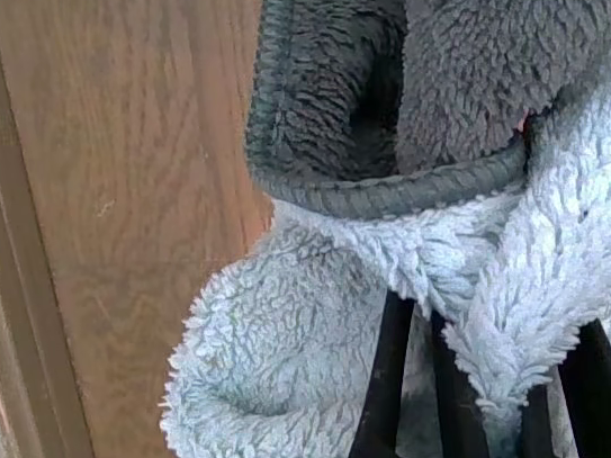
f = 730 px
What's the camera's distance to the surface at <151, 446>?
Maybe 59.3 cm.

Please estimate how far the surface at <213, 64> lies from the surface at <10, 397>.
25.9 cm

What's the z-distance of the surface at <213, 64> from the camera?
It's 47.1 cm away.

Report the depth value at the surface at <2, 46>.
Approximately 48.6 cm.

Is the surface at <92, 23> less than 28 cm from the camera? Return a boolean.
false

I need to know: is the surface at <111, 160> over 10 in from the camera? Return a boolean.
true

